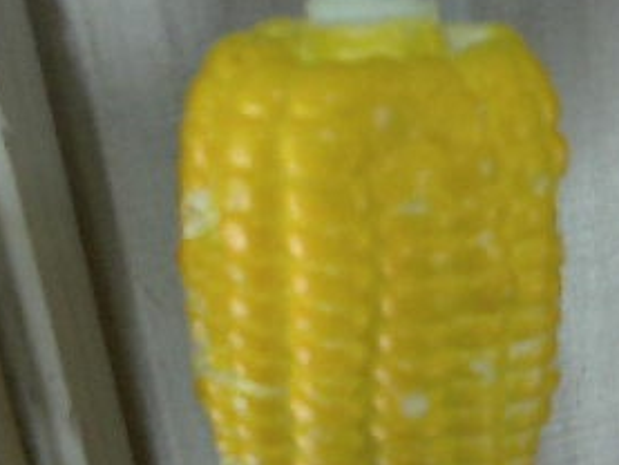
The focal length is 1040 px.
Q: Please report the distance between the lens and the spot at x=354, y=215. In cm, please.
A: 10.7 centimetres
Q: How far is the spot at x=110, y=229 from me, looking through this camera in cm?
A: 19.8 centimetres
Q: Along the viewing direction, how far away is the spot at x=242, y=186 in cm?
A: 10.9 centimetres
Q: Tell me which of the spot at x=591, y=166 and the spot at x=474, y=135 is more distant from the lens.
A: the spot at x=591, y=166
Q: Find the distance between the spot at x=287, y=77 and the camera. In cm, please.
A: 10.9 centimetres
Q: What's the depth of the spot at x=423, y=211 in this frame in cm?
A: 10.6 centimetres
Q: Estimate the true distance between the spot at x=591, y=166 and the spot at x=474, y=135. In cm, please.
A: 10.4 centimetres
